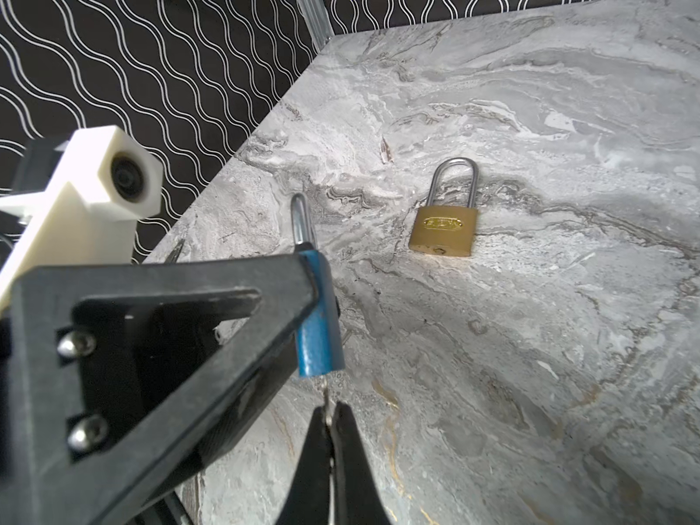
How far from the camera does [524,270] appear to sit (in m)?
0.258

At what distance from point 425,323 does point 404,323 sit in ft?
0.059

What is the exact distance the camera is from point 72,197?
0.361 feet

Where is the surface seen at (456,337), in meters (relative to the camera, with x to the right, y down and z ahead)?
(0.087, 0.057, 0.249)

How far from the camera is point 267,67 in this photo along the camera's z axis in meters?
0.596

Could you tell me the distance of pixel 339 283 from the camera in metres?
0.312

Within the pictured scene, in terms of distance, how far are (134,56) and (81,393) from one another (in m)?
0.537

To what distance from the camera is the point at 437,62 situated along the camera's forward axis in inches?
17.72

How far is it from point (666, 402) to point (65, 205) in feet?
1.088

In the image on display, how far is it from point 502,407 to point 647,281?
13.7cm

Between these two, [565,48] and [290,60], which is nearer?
[565,48]

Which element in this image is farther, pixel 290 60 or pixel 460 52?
pixel 290 60

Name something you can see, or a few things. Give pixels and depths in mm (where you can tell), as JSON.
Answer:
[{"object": "brass padlock", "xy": [443, 228], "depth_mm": 286}, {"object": "thin silver key", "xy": [324, 392]}]

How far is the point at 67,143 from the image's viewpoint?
0.116 m

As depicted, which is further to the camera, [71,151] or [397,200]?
[397,200]

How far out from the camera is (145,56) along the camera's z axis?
1.392 ft

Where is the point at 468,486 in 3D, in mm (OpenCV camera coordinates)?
(77, 138, 202)

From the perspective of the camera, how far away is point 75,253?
0.367 ft
